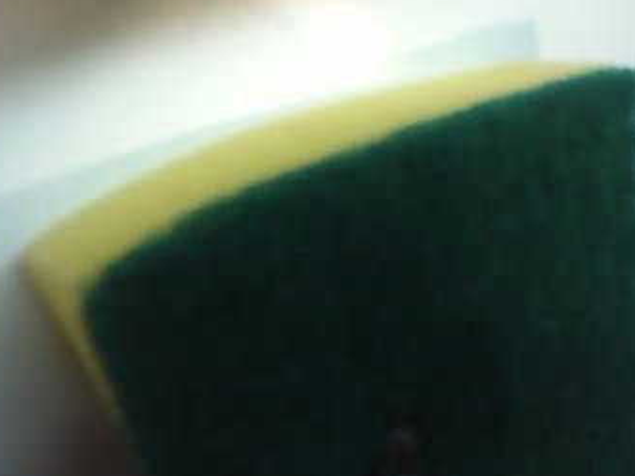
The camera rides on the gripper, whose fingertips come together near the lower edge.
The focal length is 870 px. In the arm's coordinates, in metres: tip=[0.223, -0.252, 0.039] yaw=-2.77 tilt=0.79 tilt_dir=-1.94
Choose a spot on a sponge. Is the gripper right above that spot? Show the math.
Sponge: at (419, 257)
Spot straight below the gripper: (302, 472)
Offset right in the image: about 0.009 m
Offset up in the image: about 0.024 m
Image right, in the arm's axes = (cos(yaw), sin(yaw)) = (cos(-2.77), sin(-2.77)) = (-0.932, -0.363)
Image up, in the arm's axes = (-sin(yaw), cos(yaw)) = (0.363, -0.932)
Move = offset right * image right + offset up * image up = 0.009 * (-0.932, -0.363) + 0.024 * (0.363, -0.932) = (0.000, -0.026) m
Target = tip + move = (0.223, -0.252) + (0.000, -0.026) = (0.223, -0.278) m
Length of the move = sqrt(0.000^2 + (-0.026)^2) = 0.026 m
Lined up (within 0.02 m)? 0.026 >= 0.02, so no
